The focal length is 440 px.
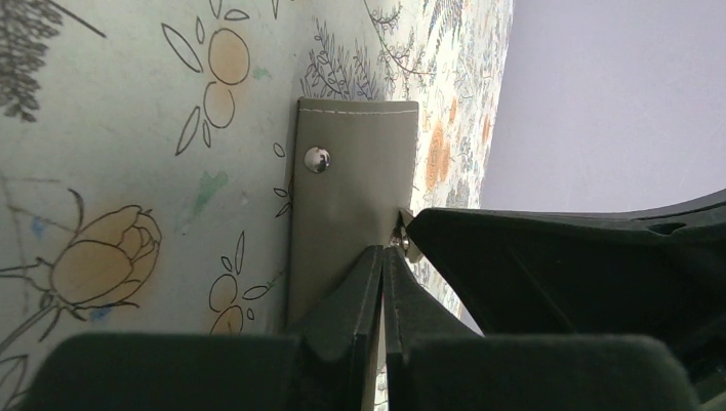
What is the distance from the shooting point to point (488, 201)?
2.233 feet

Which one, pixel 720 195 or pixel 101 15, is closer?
pixel 101 15

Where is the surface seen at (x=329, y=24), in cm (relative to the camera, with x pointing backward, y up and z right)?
(-12.6, 5.2, -0.9)

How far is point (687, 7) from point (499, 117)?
318mm

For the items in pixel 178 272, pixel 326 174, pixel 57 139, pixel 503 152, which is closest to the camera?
pixel 57 139

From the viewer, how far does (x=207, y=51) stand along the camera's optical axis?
8.4 cm

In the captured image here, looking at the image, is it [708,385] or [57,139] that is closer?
[57,139]

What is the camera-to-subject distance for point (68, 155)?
63 millimetres

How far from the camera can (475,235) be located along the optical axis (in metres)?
0.146

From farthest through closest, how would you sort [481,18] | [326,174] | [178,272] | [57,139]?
[481,18] > [326,174] > [178,272] > [57,139]

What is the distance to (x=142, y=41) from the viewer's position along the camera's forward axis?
0.070m

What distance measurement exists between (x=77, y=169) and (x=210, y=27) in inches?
1.42

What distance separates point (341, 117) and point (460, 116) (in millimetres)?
259

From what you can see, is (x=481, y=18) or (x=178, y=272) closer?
(x=178, y=272)

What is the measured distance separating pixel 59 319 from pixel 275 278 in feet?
0.194

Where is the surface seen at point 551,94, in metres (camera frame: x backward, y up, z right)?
(-0.674, 0.175, 0.297)

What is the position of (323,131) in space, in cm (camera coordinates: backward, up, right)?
(-11.7, 2.0, -1.0)

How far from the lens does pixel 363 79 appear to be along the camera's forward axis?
0.155 m

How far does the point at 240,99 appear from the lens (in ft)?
0.312

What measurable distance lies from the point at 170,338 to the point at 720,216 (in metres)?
0.130

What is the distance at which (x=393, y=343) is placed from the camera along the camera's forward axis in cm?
7.3

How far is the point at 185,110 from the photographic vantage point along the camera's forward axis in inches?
3.20

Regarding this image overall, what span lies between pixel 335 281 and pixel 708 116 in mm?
701
